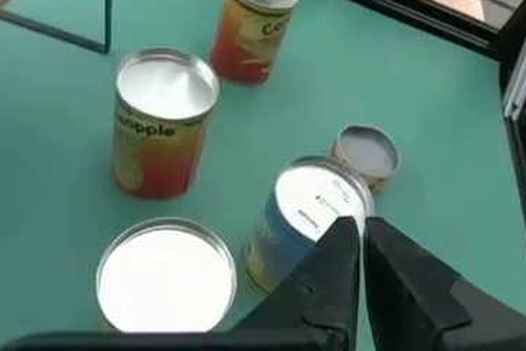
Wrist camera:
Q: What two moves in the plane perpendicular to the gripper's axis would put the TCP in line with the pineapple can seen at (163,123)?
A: Shift 10.9 cm to the left and 2.5 cm down.
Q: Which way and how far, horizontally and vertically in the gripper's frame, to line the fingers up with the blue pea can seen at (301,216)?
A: Aligning the claw with the blue pea can seen at (301,216) in gripper coordinates takes 2.2 cm to the left and 7.6 cm down.
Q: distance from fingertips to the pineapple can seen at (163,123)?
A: 21.4 cm from the fingertips.
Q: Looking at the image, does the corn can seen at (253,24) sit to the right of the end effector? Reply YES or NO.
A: NO
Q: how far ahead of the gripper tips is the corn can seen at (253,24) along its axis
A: About 33.0 cm along the axis.
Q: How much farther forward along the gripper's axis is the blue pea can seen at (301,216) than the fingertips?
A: 15.8 cm.
